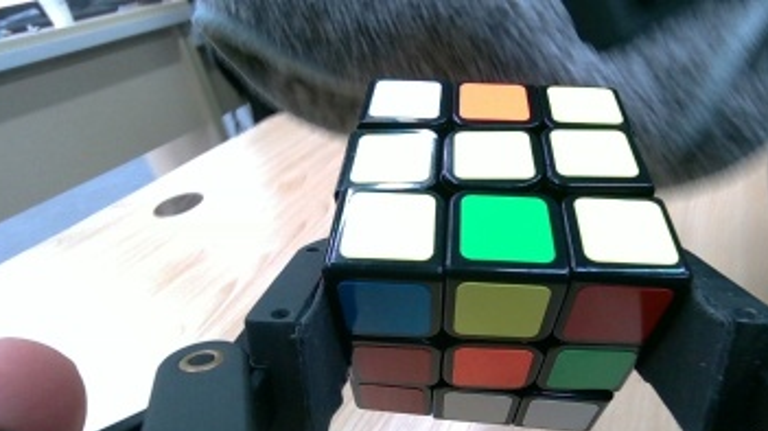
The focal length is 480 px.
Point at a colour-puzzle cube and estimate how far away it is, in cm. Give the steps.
Pixel: (506, 274)
Edge pixels: (330, 235), (688, 269)
Apparent size = sqrt((688 - 330)^2 + (269 - 235)^2) = 360 px
Real size ≈ 6.1 cm
Distance from the camera = focal length * real size / apparent size = 480 * 6.1 / 360 = 8.1 cm
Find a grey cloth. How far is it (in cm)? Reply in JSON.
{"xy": [696, 75], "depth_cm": 13.9}
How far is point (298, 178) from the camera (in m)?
0.490
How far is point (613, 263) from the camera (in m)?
0.079
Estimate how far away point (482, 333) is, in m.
0.087
